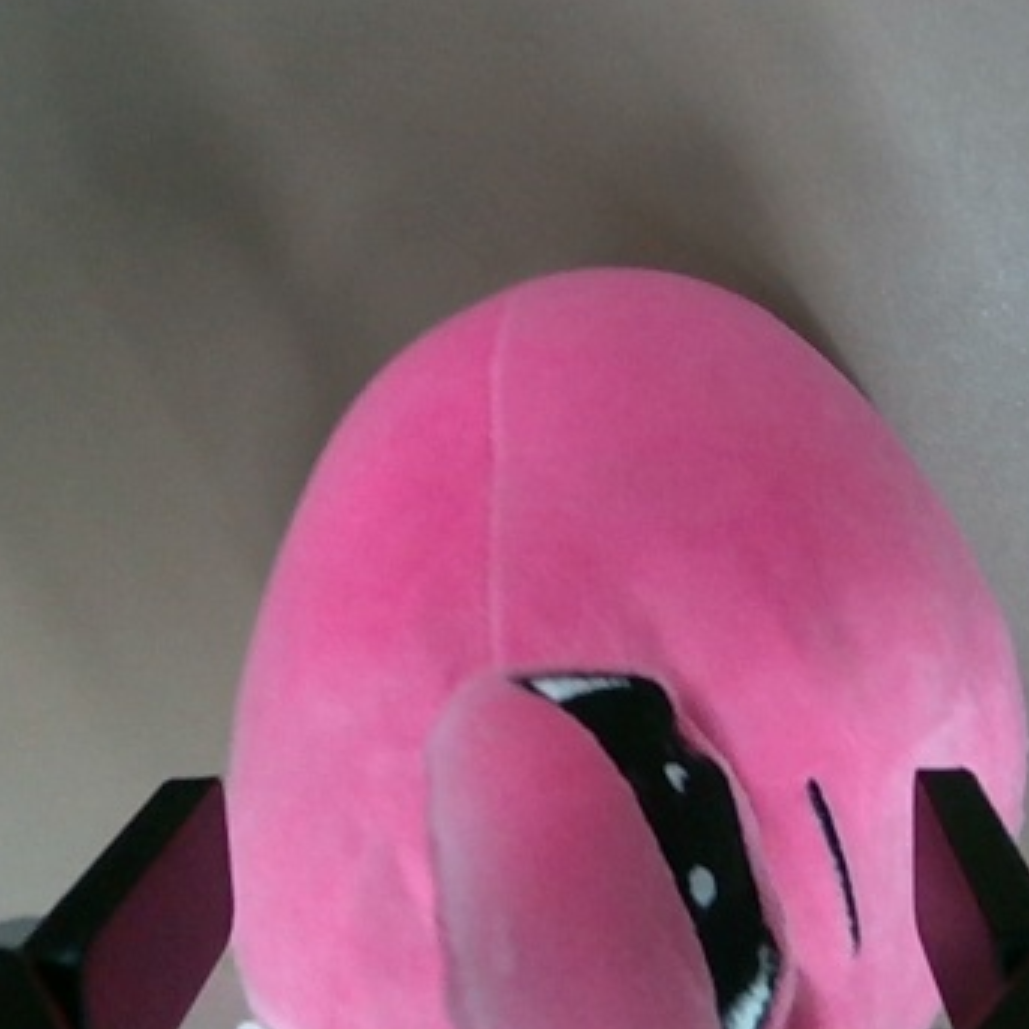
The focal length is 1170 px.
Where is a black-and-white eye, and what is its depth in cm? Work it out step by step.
Position in the image: (673, 832)
Endpoints: (592, 672), (774, 1004)
Span in pixels = √((774 - 592)² + (1004 - 672)²) = 379 px
Physical span ≈ 4.7 cm
Depth = focal length · physical span / span in pixels = 1170 · 4.7 / 379 = 14.5 cm
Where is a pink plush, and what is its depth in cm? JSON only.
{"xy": [628, 664], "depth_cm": 16.5}
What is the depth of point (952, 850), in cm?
12.7
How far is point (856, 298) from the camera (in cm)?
27.9
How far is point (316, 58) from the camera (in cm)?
28.8
